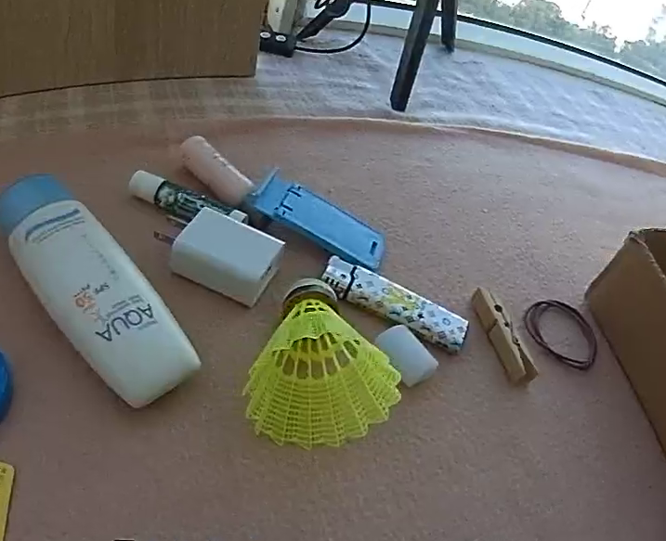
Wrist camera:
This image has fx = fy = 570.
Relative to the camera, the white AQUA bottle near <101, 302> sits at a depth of 232 millimeters.
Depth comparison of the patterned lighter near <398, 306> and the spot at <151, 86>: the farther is the spot at <151, 86>.
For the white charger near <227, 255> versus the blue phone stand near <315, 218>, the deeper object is the blue phone stand.
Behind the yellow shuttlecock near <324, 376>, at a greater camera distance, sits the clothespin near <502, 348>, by 74 millimeters.
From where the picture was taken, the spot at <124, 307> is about 233 millimeters away.
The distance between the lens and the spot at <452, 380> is 283 millimeters.
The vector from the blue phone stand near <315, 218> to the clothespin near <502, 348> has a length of 124 millimeters.
